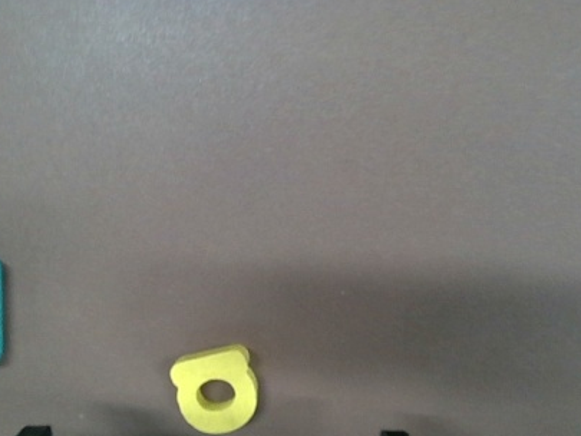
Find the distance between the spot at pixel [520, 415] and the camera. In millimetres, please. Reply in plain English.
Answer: 171 millimeters or so.
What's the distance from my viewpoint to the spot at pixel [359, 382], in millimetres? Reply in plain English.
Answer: It's about 172 millimeters away.
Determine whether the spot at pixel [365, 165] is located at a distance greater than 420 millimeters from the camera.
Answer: No.
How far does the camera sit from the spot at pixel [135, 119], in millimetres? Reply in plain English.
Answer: Maybe 167 millimeters.
